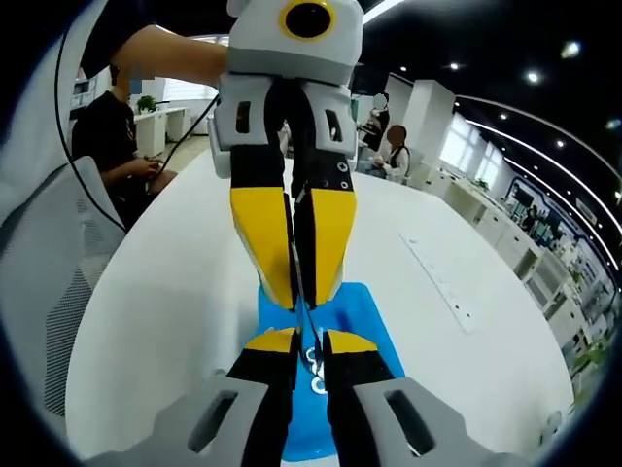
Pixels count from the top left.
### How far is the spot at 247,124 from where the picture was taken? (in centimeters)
Looks like 8.3 cm.

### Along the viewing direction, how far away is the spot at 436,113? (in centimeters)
The camera is 306.2 cm from the spot at 436,113.

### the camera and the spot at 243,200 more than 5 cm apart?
yes

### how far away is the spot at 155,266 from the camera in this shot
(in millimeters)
Depth: 223 mm.

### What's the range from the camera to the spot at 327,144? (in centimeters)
The spot at 327,144 sits about 9.2 cm away.

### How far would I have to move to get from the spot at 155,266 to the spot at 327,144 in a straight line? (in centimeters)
About 27.5 cm apart.

